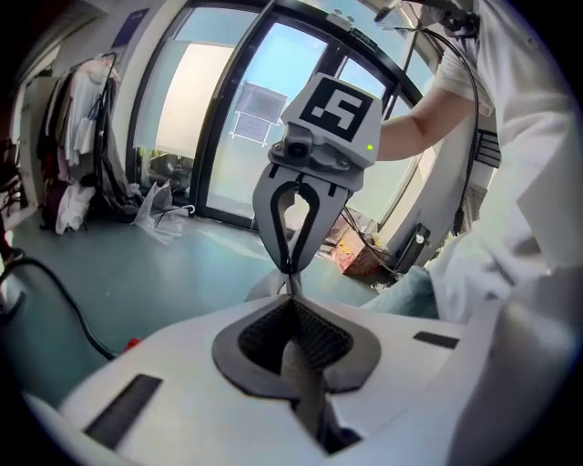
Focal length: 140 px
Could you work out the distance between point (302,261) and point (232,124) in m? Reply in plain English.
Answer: About 1.556 m.
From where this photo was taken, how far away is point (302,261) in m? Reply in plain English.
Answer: Somewhere near 0.124 m.
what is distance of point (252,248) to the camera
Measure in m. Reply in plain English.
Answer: It's 1.482 m away.
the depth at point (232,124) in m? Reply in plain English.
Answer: Close to 1.087 m.
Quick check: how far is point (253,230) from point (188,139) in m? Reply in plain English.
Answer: Estimated: 1.302 m.
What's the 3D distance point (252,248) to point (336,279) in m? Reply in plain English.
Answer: Straight line: 1.095 m.
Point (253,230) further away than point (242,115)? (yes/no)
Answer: yes
